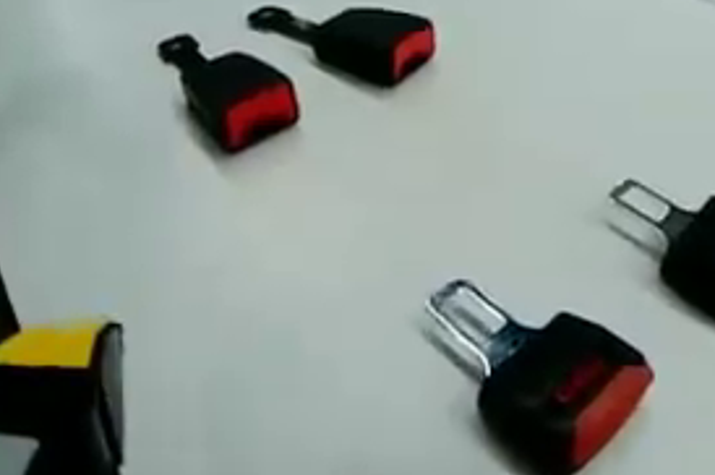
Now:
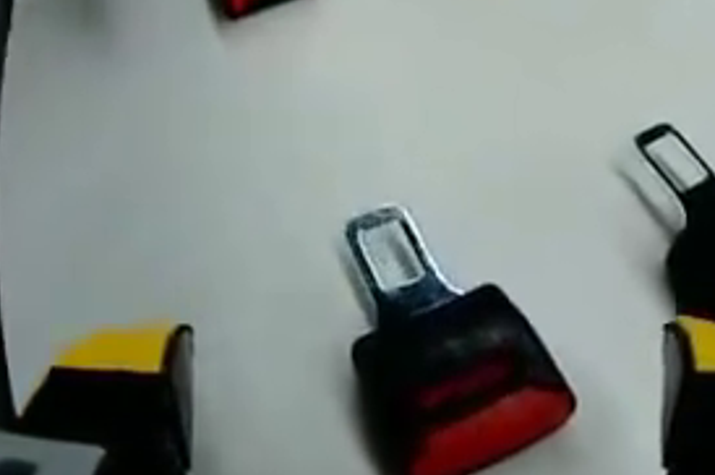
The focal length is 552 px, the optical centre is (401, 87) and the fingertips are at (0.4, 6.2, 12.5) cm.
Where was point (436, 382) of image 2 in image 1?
[562, 384]
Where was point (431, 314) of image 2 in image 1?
[530, 345]
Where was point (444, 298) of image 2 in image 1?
[527, 334]
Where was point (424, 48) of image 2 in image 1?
[413, 157]
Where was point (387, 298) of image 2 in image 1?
[485, 346]
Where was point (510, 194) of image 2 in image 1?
[531, 254]
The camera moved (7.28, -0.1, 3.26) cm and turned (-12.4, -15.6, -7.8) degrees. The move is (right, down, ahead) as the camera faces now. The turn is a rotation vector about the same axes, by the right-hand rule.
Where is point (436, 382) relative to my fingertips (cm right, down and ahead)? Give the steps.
Same point in image 1: (562, 384)
Lens distortion: significant, but it mostly cancels in the depth
Without the rotation = (562, 384) rotated by (12.4, 15.6, 7.8) degrees = (681, 296)
Shift in x = 681 - 436 = 245 px
Pixels from centre = 681 - 401 = 280 px
Depth = (focal length · move right - pixels from centre · move ahead) / shift = (552 · 7.28 - 280 · 3.26) / 245 = (4018.56 - 912.8) / 245 = 3105.76 / 245 = 12.7 cm
Right of the camera ≈ 0.9 cm
Down from the camera ≈ 7.6 cm
From the fingertips = (right, down, depth) - fingertips = (0.9, 7.6, 12.7) - (0.4, 6.2, 12.5) = (0.5, 1.4, 0.2) cm
Between the fingers? maybe
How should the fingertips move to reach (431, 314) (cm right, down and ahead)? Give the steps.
Same point in image 1: (530, 345)
Lens distortion: significant, but it mostly cancels in the depth
Without the rotation = (530, 345) rotated by (12.4, 15.6, 7.8) degrees = (655, 253)
Shift in x = 655 - 431 = 224 px
Pixels from centre = 655 - 401 = 254 px
Depth = (focal length · move right - pixels from centre · move ahead) / shift = (552 · 7.28 - 254 · 3.26) / 224 = (4018.56 - 828.04) / 224 = 3190.52 / 224 = 14.2 cm
Right of the camera ≈ 0.8 cm
Down from the camera ≈ 6.2 cm
From the fingertips = (right, down, depth) - fingertips = (0.8, 6.2, 14.2) - (0.4, 6.2, 12.5) = (0.4, 0.0, 1.7) cm
Between the fingers? no
